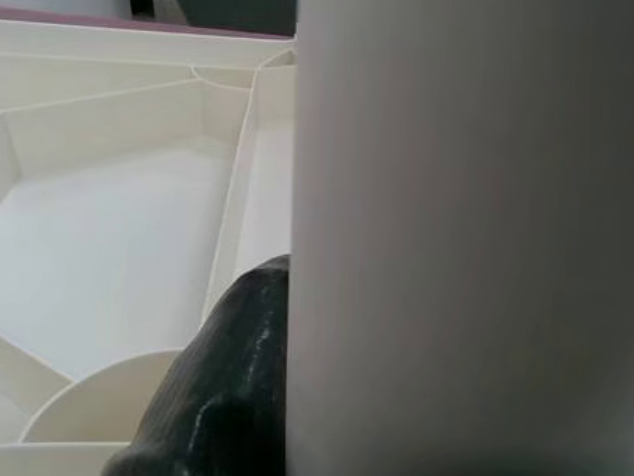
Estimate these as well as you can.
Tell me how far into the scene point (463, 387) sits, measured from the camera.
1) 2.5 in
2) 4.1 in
1
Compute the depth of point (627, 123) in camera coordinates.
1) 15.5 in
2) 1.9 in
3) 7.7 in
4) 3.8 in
2
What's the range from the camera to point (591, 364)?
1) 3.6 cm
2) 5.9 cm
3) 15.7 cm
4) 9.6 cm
2
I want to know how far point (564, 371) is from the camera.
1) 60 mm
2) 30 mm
1
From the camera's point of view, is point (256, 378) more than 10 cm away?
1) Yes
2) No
2
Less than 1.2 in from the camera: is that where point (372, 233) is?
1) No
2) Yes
1
